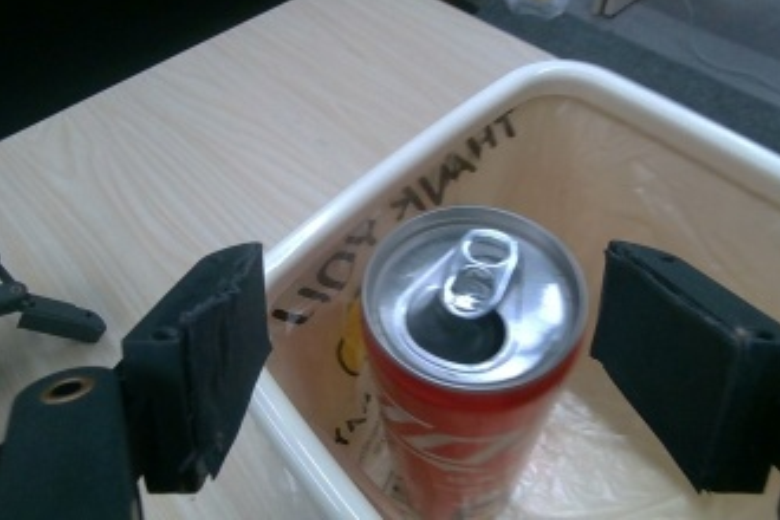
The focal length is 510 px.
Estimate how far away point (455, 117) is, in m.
0.170
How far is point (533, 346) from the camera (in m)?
0.117
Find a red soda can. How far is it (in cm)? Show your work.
Location: (473, 301)
Edge pixels: (369, 364), (570, 364)
Size in the image = 570 - 369 = 201 px
True size ≈ 4.6 cm
Distance = focal length * true size / size in the image = 510 * 4.6 / 201 = 11.7 cm
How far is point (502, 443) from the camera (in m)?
0.132
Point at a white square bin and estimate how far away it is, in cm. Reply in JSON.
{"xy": [568, 147], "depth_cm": 20.0}
